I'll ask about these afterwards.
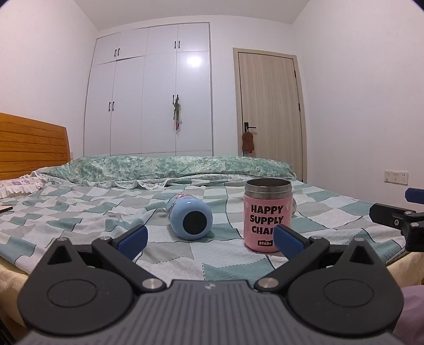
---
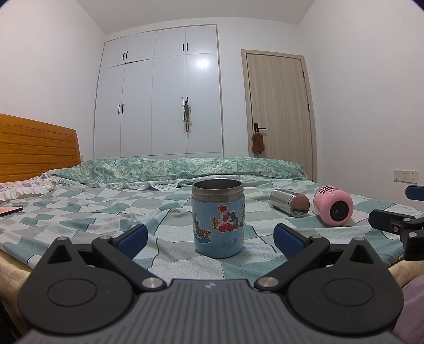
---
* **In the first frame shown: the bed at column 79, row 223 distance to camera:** 37.9 cm
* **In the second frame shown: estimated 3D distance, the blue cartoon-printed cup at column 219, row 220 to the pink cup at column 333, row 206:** 25.1 cm
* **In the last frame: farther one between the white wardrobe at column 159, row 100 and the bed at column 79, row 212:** the white wardrobe
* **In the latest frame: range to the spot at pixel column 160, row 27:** 216.5 cm
